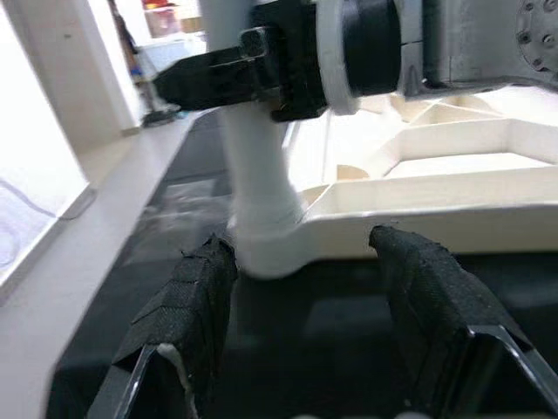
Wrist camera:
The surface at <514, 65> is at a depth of 5.3 inches.
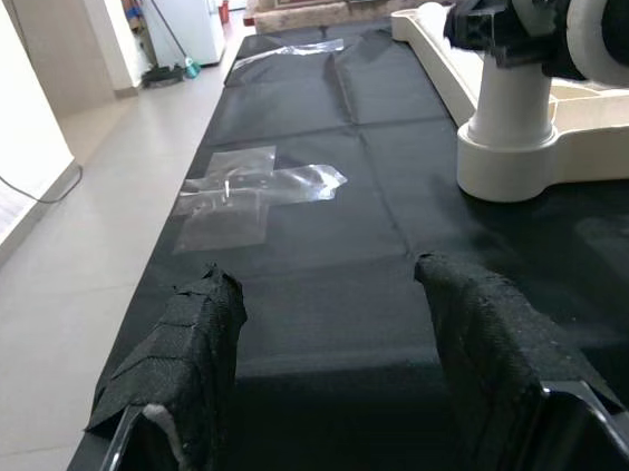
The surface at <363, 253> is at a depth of 9.6 inches.
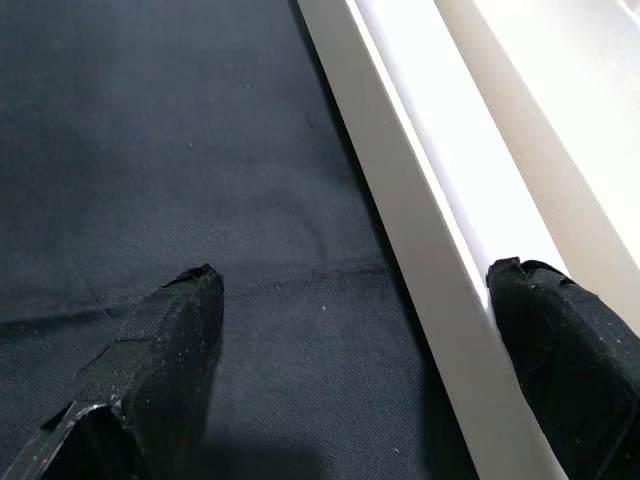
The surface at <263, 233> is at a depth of 5.3 inches.
